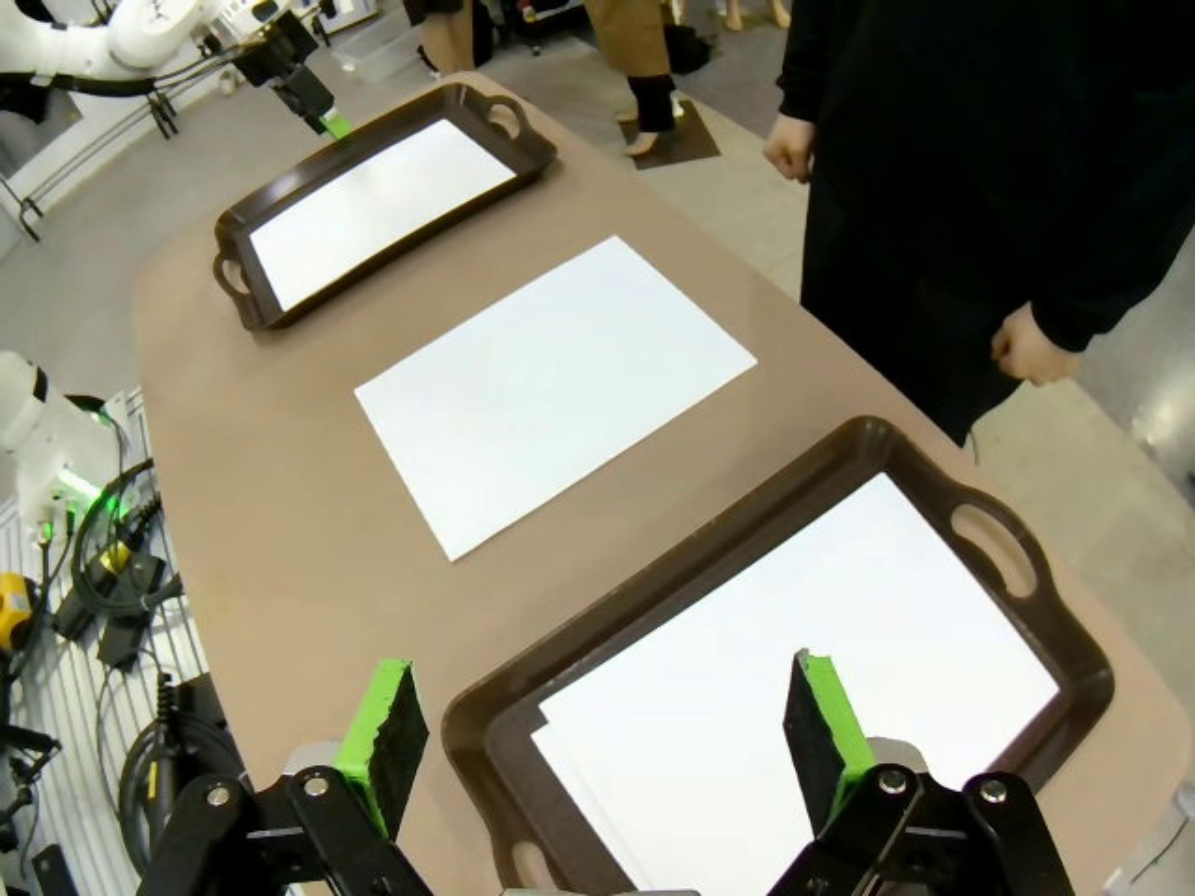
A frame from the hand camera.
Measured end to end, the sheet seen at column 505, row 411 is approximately 29.2 cm.
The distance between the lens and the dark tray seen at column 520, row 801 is 40.1 cm.
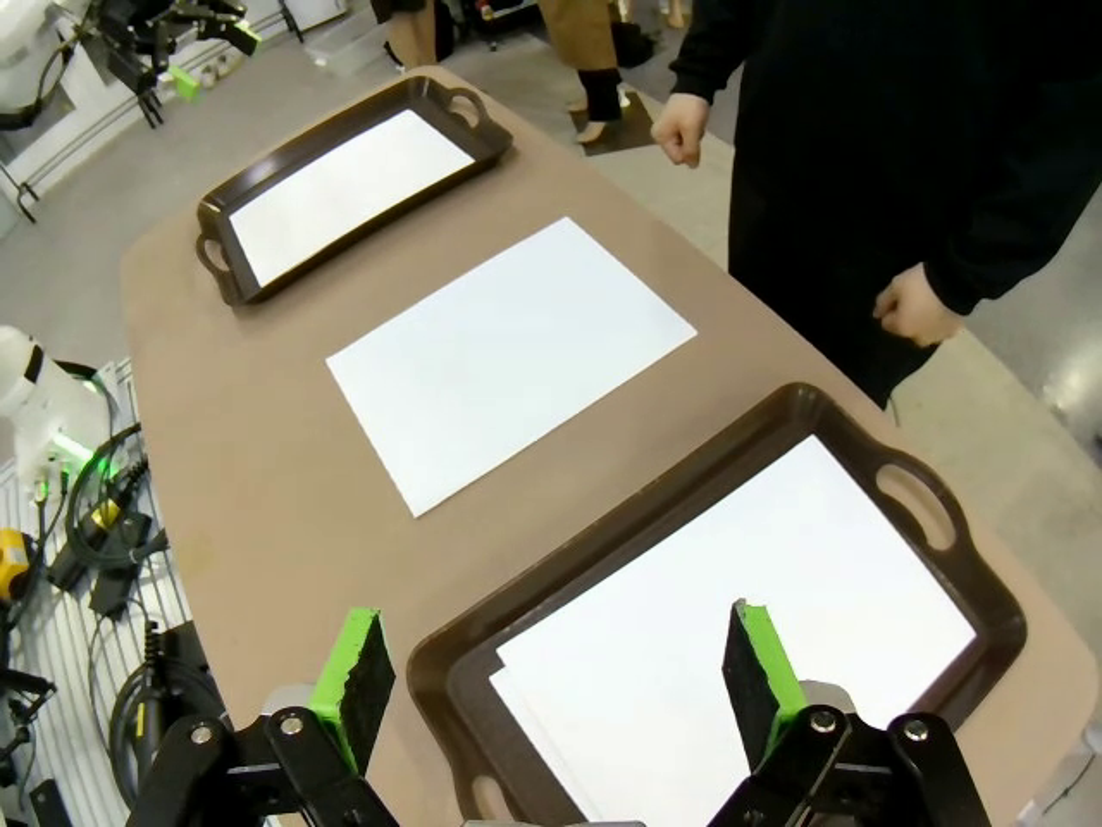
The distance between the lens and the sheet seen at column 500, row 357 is 56.4 cm.
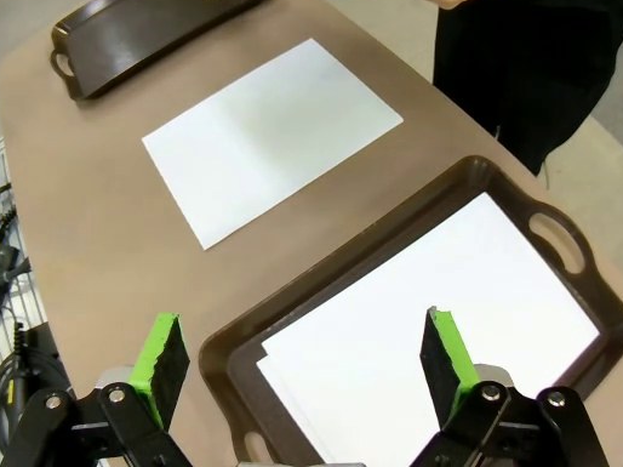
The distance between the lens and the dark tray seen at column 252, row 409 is 39.8 cm.
